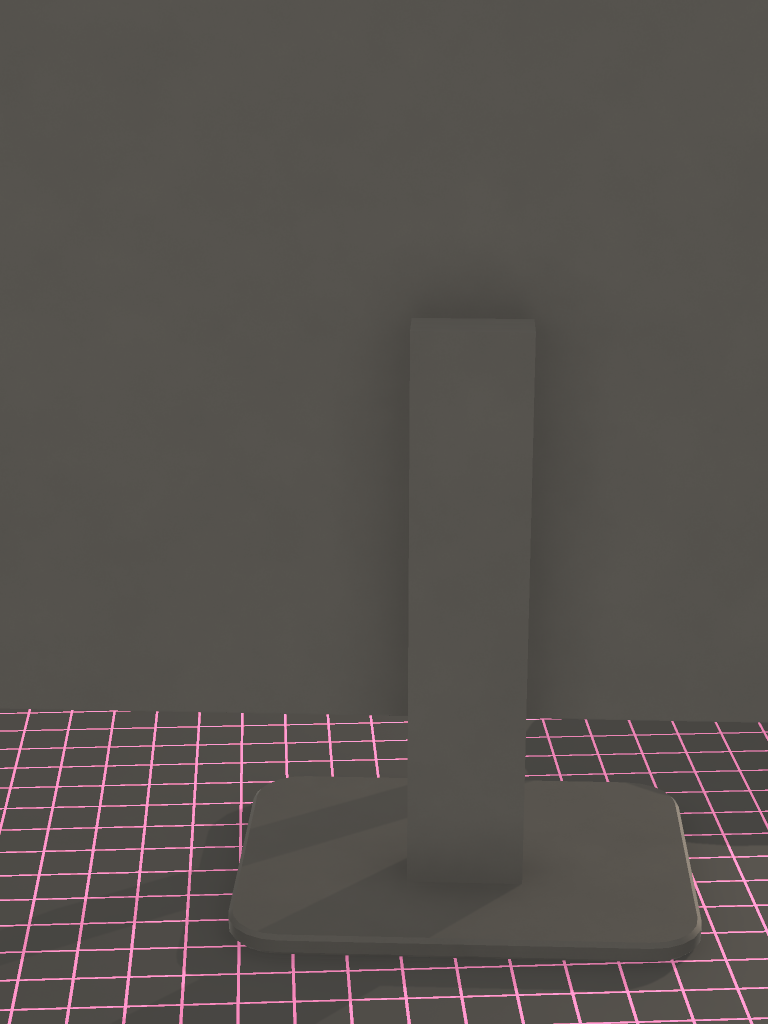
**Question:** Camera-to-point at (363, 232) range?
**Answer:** It's roughly 94.6 centimeters from the lens.

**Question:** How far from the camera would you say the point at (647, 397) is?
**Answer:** 96.5 centimeters from the camera.

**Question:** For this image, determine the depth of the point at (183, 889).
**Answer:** Looks like 103.1 centimeters.

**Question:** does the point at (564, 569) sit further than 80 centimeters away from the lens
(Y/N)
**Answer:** Y.

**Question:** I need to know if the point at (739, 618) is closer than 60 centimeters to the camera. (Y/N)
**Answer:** N.

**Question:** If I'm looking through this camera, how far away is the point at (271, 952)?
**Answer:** 97.4 centimeters.

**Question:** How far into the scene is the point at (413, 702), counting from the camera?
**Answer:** It's roughly 98.9 centimeters from the lens.

